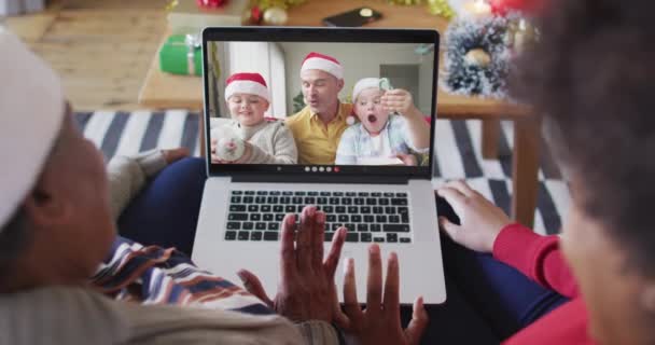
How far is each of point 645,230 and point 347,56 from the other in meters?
0.78

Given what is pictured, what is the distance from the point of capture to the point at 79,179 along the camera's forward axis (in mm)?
689

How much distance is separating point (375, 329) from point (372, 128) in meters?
0.35

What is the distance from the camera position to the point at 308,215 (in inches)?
41.2

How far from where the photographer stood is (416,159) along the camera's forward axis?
1262 millimetres

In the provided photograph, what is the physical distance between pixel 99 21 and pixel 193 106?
179cm

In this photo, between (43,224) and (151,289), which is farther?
(151,289)

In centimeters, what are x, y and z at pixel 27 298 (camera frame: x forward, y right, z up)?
(65, -25, -11)

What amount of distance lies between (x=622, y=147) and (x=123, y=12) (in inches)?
118

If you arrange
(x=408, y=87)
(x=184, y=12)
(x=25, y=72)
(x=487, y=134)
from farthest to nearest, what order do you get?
(x=487, y=134), (x=184, y=12), (x=408, y=87), (x=25, y=72)

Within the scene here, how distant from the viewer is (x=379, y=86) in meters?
1.22

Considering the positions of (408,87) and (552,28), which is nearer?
(552,28)

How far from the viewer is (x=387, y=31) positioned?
1.20 metres

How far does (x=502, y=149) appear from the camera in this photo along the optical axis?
2.33m

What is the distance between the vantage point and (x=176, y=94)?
60.7 inches

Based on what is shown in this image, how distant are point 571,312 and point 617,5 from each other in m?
0.50

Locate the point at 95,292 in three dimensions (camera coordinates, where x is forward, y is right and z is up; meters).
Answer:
(0.70, -0.21, -0.11)

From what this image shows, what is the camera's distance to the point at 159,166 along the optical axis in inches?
52.2

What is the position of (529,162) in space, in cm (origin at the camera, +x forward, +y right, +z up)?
(178, 47, 2)

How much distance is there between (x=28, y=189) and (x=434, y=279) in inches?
25.7

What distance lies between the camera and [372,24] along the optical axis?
5.83ft

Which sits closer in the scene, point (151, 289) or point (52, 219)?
point (52, 219)

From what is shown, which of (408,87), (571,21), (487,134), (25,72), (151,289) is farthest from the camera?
(487,134)
